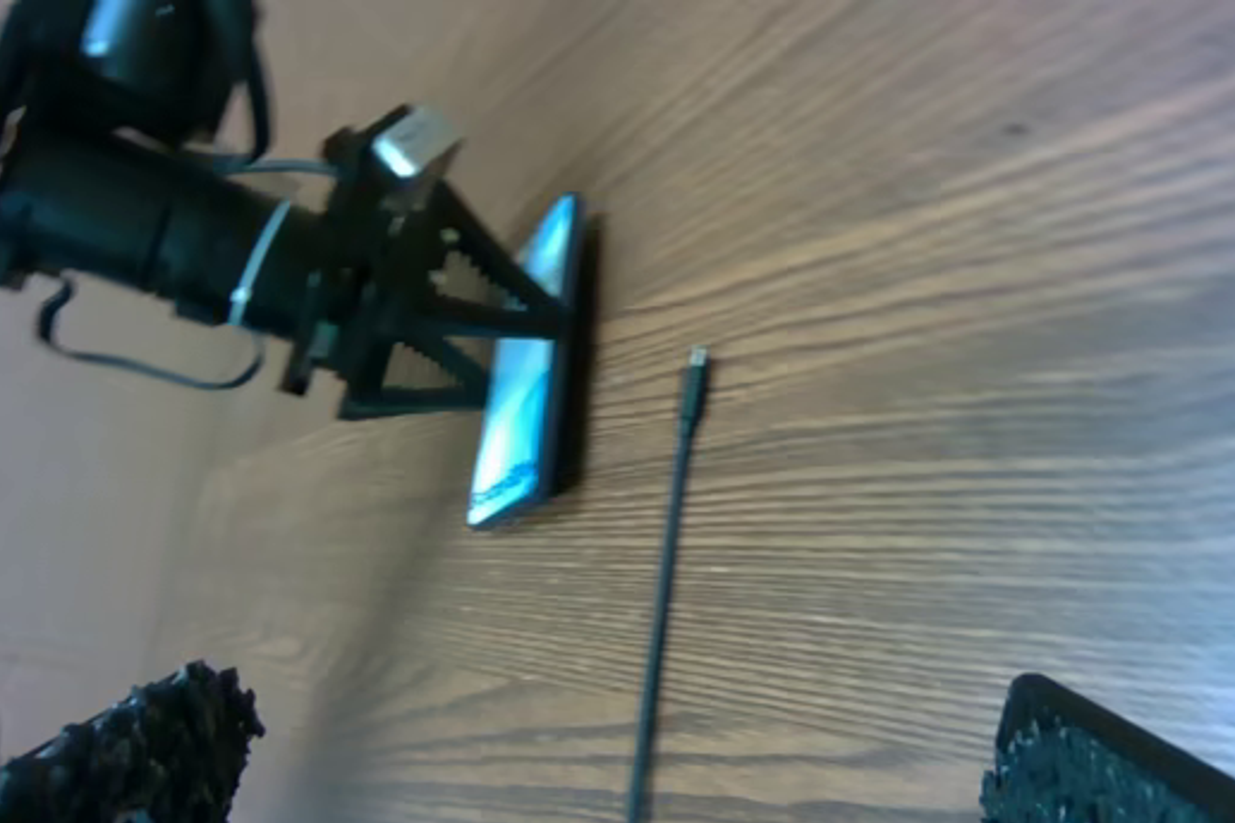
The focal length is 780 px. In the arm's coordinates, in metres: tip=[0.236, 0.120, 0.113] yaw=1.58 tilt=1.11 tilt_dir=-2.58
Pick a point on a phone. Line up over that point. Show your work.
Phone: pixel (515, 462)
Spot straight below the gripper: (1039, 747)
Error right in the picture ≈ -0.181 m
Error up in the picture ≈ 0.117 m
Picture right, in the arm's axes = (cos(yaw), sin(yaw)) = (cos(1.58), sin(1.58)) = (-0.009, 1.000)
Picture up, in the arm's axes = (-sin(yaw), cos(yaw)) = (-1.000, -0.009)
Move = error right × picture right + error up × picture up = -0.181 × (-0.009, 1.000) + 0.117 × (-1.000, -0.009) = (-0.115, -0.182) m
Goal = tip + move = (0.236, 0.120) + (-0.115, -0.182) = (0.121, -0.062) m
Distance to move = √((-0.115)² + (-0.182)²) = 0.215 m
Lined up before the move (within 0.02 m)? 0.215 ≥ 0.02, so no
